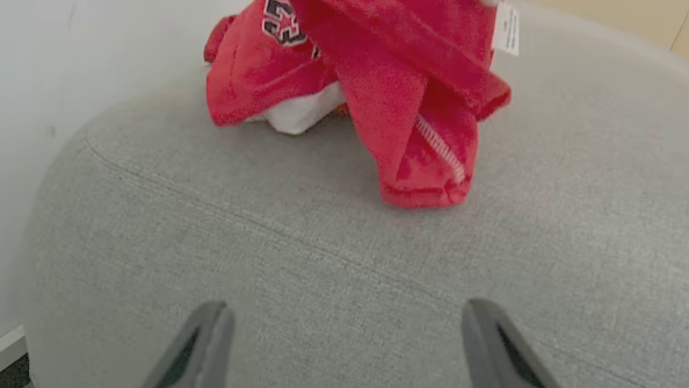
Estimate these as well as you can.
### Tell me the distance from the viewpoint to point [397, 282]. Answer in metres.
0.30 metres

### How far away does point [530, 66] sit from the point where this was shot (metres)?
0.57 metres

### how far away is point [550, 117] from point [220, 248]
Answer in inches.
11 inches

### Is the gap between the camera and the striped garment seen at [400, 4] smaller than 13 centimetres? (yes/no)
No

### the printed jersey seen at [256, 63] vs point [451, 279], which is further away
The printed jersey seen at [256, 63]

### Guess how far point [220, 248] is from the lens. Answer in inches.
12 inches

